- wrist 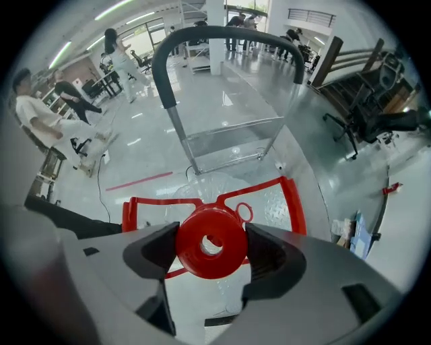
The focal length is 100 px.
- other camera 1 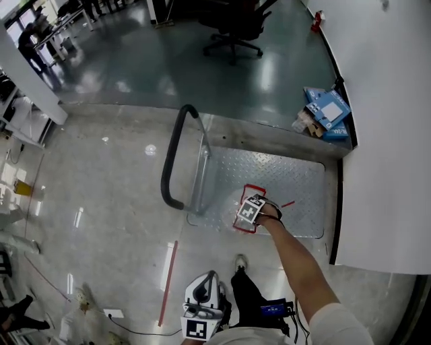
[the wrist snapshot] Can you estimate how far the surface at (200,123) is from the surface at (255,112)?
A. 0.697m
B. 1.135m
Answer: A.
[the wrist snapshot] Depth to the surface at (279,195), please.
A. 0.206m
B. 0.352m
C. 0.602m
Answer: C.
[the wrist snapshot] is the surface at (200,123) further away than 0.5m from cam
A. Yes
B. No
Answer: A.
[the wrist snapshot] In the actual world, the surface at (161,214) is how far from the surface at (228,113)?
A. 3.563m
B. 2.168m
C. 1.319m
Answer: C.
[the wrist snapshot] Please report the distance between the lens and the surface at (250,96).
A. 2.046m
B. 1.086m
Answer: B.
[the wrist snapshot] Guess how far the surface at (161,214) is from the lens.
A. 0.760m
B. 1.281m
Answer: A.
